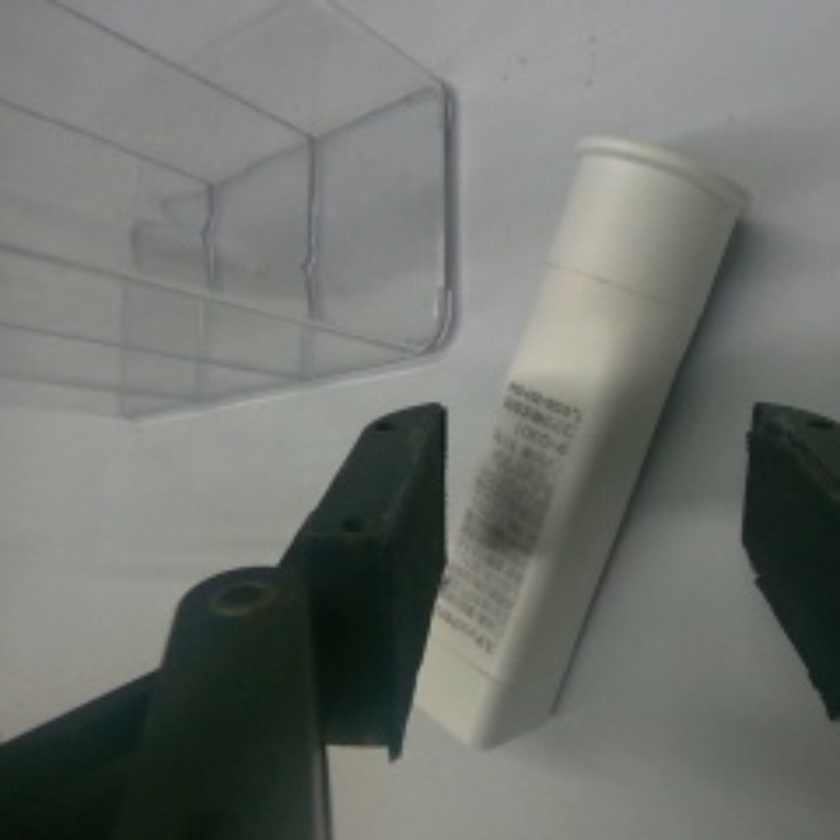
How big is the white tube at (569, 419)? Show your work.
Physical size ~ 9.2 cm
Edges: (450, 733), (670, 158)
Size in the image = sqrt((670 - 450)**2 + (733 - 158)**2) = 616 px
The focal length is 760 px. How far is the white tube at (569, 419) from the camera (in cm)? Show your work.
Depth = focal length * physical size / size in the image = 760 * 9.2 / 616 = 11.4 cm
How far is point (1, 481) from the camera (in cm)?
26.4
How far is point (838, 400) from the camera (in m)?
0.110
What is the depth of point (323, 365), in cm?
16.2
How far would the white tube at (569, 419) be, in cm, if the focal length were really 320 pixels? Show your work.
Depth = focal length * physical size / size in the image = 320 * 9.2 / 616 = 4.8 cm
